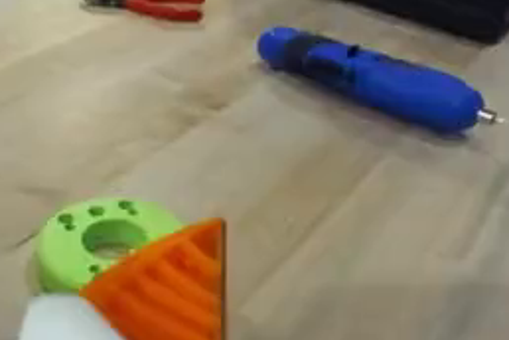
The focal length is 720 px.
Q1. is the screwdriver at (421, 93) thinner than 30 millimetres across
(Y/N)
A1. N

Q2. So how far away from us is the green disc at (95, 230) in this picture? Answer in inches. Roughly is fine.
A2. 17 inches

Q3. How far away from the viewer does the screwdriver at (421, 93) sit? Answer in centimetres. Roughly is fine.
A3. 58 centimetres

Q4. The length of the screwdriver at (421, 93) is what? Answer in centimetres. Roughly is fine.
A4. 21 centimetres

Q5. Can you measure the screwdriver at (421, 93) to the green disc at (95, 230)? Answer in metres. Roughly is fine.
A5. 0.30 metres

